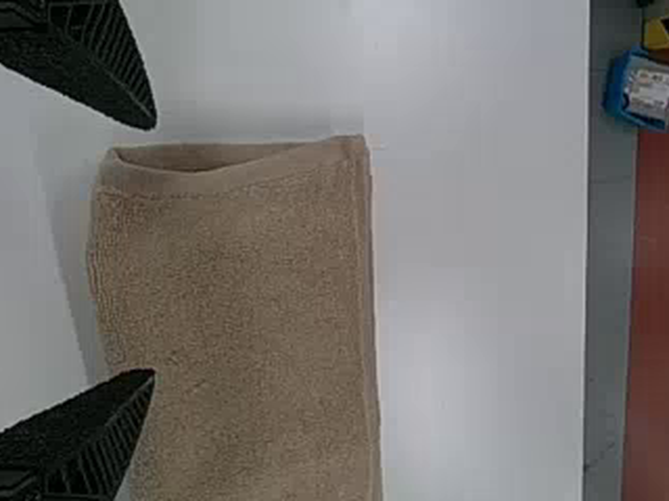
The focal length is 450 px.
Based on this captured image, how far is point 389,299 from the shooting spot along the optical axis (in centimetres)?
32.3

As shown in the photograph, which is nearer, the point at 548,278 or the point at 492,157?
the point at 492,157

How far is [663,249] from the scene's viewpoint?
6.550 feet

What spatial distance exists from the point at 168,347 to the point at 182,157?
0.106 metres

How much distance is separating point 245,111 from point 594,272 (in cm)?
187.0

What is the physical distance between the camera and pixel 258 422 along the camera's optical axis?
287 millimetres

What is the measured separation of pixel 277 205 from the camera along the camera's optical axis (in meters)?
0.273

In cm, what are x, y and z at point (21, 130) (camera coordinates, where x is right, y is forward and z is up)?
(-14.5, 21.0, 5.6)

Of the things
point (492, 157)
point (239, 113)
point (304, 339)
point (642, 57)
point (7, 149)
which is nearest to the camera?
point (7, 149)

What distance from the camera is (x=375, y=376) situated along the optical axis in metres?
0.327

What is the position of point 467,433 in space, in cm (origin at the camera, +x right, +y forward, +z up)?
(11.3, 38.2, -15.5)

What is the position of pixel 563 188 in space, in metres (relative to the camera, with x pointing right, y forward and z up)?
(0.200, 0.391, 0.054)

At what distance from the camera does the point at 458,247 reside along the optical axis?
1.136ft

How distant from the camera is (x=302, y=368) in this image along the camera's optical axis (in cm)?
29.7

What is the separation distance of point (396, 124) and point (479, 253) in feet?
0.414

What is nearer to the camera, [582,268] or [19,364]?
[19,364]

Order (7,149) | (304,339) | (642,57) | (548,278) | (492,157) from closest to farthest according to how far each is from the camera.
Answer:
(7,149) < (304,339) < (492,157) < (548,278) < (642,57)

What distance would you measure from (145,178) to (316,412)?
184 millimetres

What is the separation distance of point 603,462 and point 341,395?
7.361 ft

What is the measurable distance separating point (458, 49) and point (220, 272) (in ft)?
0.741

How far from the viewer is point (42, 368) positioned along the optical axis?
22.8cm

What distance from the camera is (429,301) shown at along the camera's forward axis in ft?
1.117
